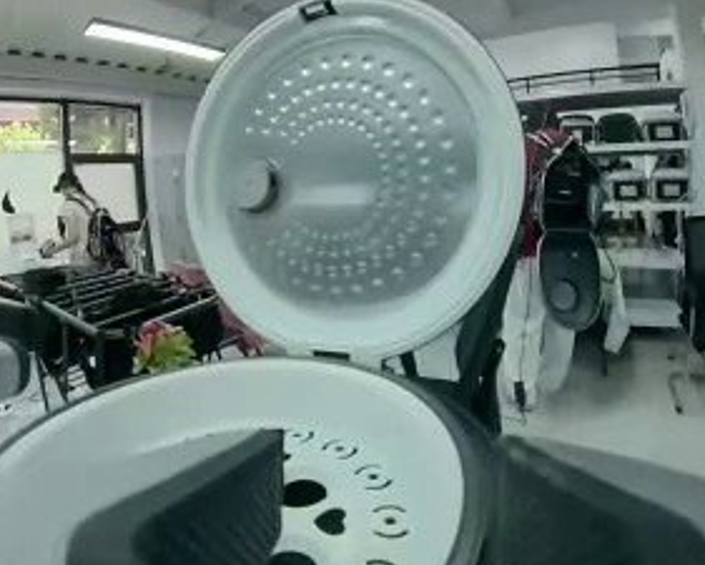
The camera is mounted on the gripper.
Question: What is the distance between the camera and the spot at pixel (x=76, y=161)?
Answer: Somewhere near 3574 millimetres.

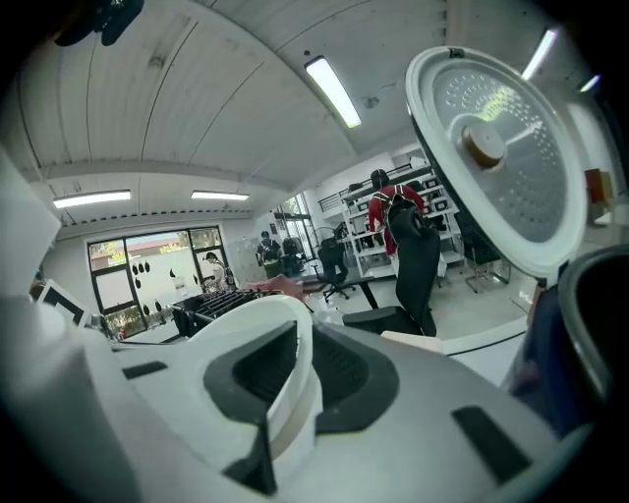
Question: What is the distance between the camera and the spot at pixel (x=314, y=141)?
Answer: Somewhere near 2259 millimetres.

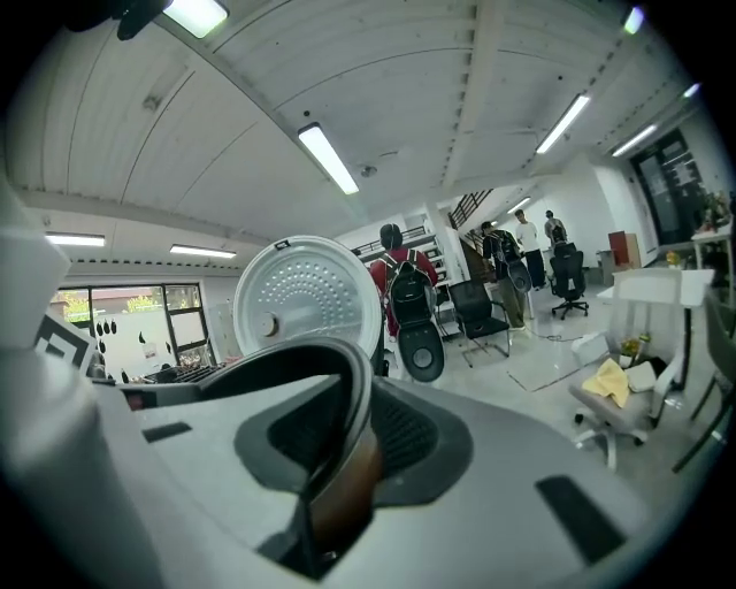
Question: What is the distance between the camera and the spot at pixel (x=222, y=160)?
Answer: Somewhere near 1258 millimetres.

